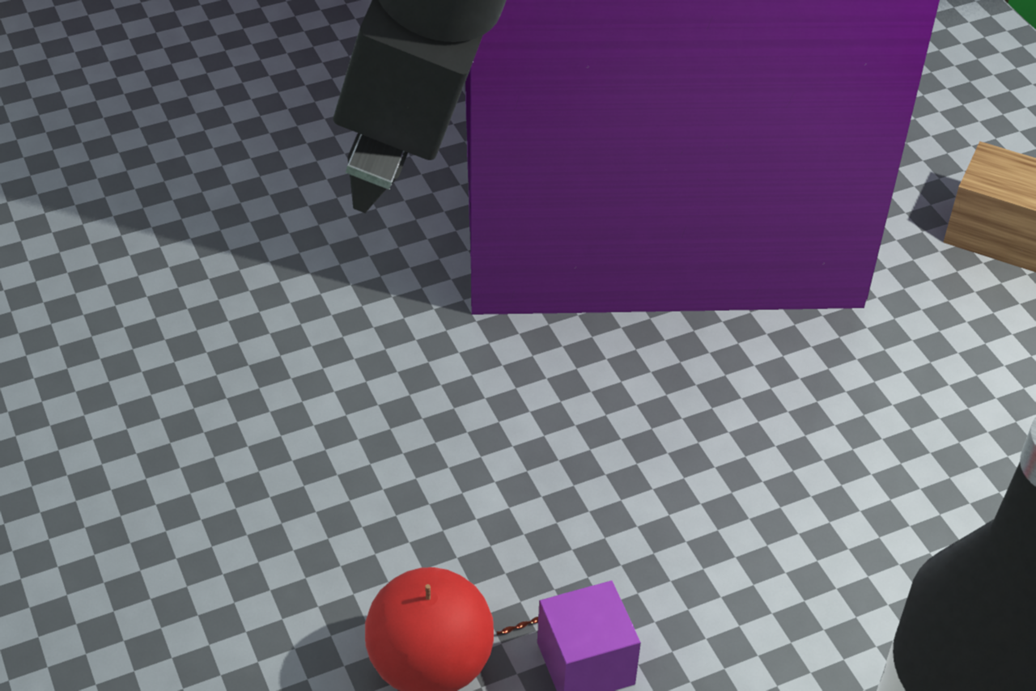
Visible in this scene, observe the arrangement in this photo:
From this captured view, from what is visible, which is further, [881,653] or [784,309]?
[784,309]

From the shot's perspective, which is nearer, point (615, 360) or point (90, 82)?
point (615, 360)

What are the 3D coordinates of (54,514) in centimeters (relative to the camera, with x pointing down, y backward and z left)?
(9.5, -96.2, 26.2)

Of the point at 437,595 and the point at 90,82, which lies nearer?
the point at 437,595

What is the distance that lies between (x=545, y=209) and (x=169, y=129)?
32.5 cm

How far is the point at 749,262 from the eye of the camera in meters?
1.051

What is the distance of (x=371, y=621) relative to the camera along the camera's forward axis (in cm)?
86.3

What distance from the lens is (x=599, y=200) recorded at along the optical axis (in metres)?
1.008

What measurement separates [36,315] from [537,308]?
0.315 m

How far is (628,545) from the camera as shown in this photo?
0.955m

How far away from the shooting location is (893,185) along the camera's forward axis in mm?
1009

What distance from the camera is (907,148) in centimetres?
119.4

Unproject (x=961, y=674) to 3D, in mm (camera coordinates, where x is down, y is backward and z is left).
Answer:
(132, -683, -178)

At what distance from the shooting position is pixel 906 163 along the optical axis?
3.881 ft

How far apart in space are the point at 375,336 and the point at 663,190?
0.203m

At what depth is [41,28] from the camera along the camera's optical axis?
4.160 feet

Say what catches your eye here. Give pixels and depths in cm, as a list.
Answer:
- cube [588,640]: 86.4 cm

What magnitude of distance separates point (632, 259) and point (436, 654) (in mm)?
308
